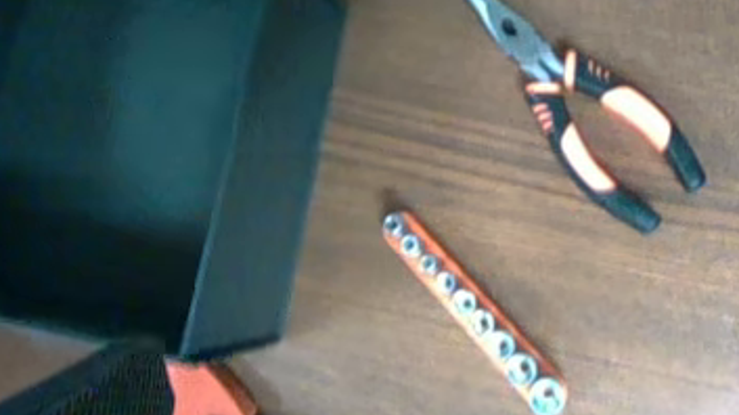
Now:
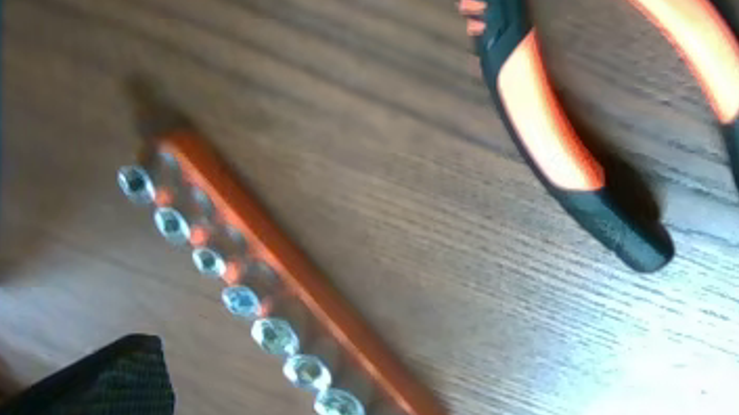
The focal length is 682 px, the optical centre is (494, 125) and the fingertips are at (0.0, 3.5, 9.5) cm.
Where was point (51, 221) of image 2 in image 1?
[323, 284]
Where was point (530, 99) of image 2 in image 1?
[576, 149]
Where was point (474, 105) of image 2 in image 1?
[551, 174]
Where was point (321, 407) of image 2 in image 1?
[490, 345]
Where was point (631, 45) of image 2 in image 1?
[616, 132]
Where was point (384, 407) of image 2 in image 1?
[523, 351]
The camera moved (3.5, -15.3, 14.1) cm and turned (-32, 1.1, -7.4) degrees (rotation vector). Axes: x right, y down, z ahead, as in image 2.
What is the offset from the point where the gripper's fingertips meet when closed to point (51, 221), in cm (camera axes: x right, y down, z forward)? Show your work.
Match in image 1: (323, 284)
Lens distortion: small
With the camera's turn undone = (323, 284) rotated by (32, -1.1, 7.4) degrees = (308, -134)
Parallax in y = -134 - 221 = -355 px
Pixels from centre = -134 - 125 = -259 px
Depth = (focal length * move down - pixels from centre * move ahead) / parallax = (682 * (-15.3) - (-259) * 14.1) / (-355) = (-10434.6 - (-3651.9)) / (-355) = -6782.7 / (-355) = 19.1 cm
Right of the camera ~ -12.6 cm
Down from the camera ~ 2.7 cm
Offset = (right, down, depth) - fingertips = (-12.6, 2.7, 19.1) - (0.0, 3.5, 9.5) = (-12.6, -0.8, 9.6) cm
Would closing now pinch that exact spot? no
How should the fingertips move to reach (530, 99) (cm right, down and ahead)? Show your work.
Match in image 1: (576, 149)
Lens distortion: small
With the camera's turn undone = (576, 149) rotated by (32, -1.1, 7.4) degrees = (597, -255)
Parallax in y = -255 - 99 = -354 px
Pixels from centre = -255 - 125 = -380 px
Depth = (focal length * move down - pixels from centre * move ahead) / parallax = (682 * (-15.3) - (-380) * 14.1) / (-354) = (-10434.6 - (-5358)) / (-354) = -5076.6 / (-354) = 14.3 cm
Right of the camera = (x - centre x) * depth / focal length = (530 - 494) * 14.3 / 682 = 0.8 cm
Down from the camera = (y - centre y) * depth / focal length = (99 - 125) * 14.3 / 682 = -0.5 cm
Offset = (right, down, depth) - fingertips = (0.8, -0.5, 14.3) - (0.0, 3.5, 9.5) = (0.8, -4.0, 4.8) cm
Would closing now pinch that exact spot? no
